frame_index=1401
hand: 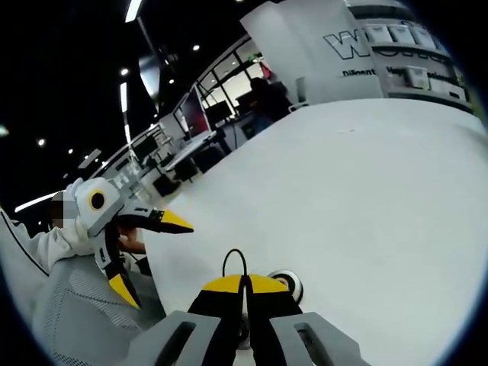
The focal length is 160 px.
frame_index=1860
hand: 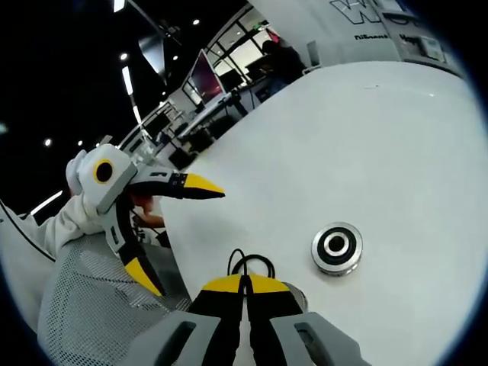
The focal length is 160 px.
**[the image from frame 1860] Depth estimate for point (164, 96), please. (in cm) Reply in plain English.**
Depth: 361.9 cm.

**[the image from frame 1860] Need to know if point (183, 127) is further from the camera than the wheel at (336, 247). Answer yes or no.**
Yes

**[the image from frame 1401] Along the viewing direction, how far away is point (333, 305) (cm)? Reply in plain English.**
Maybe 10.9 cm.

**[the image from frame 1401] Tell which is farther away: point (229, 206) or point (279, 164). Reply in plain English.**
point (279, 164)

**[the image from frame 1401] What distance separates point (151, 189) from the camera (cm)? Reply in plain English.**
About 309.1 cm.

